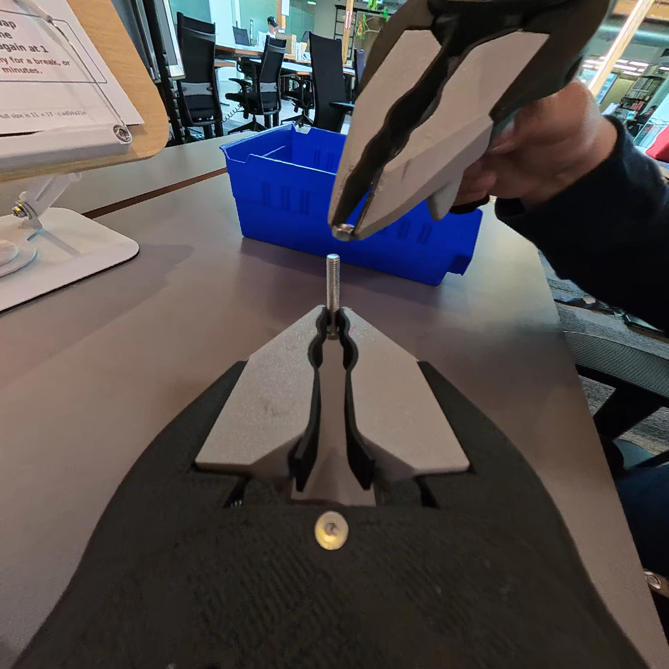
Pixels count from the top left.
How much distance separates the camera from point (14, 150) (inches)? About 6.9 in from the camera.
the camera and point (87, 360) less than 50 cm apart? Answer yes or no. yes
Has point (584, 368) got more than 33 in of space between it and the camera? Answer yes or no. no
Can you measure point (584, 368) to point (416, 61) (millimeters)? The distance is about 438 mm.
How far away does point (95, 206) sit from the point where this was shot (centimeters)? Around 38.0 cm.
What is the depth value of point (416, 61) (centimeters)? Depth: 12.5 cm.
